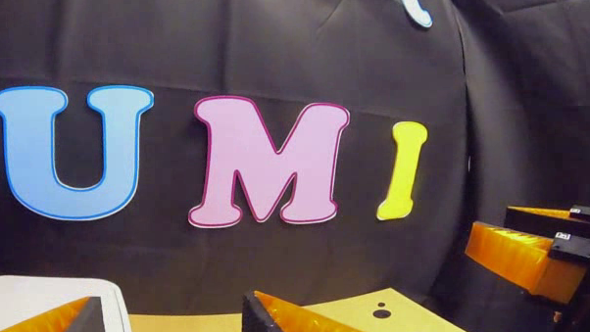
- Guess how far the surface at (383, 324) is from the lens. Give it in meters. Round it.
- roughly 0.78 meters
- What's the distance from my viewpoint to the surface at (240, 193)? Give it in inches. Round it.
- roughly 26 inches
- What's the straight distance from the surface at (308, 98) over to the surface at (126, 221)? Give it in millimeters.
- roughly 503 millimeters
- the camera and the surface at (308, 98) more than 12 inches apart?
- yes
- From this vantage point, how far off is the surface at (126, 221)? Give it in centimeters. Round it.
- roughly 57 centimeters
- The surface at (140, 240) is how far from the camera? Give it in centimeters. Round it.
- roughly 60 centimeters
